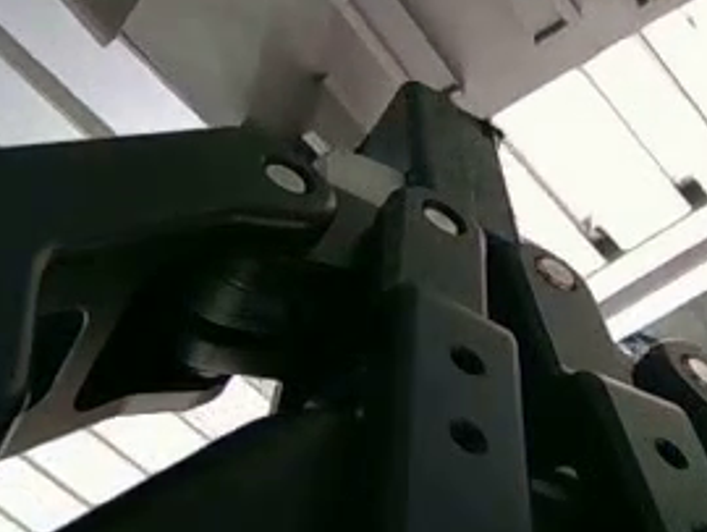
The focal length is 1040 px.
> How far does pixel (265, 349) sit from pixel (19, 410)? Answer in cm. Number only.
4.2
> Need depth of pixel (19, 410) from the camera. Answer in cm. Number only.
7.5
> Need depth of pixel (587, 192) from the camera. Answer in cm. Number only.
39.9
> If I'm looking through this camera, how far away is pixel (6, 79)? Answer in cm. Number only.
38.2
> Compare the depth of pixel (572, 525) and pixel (265, 349); which is closer to the camera?
pixel (572, 525)
> What's the spatial distance between pixel (606, 383) and pixel (587, 192)? Answer in cm. Number only.
30.4
> Pixel (606, 383) — depth? Answer in cm. Number only.
10.5
> What's the distance to pixel (294, 381) from the camera position? Answer in cm. Number only.
11.6
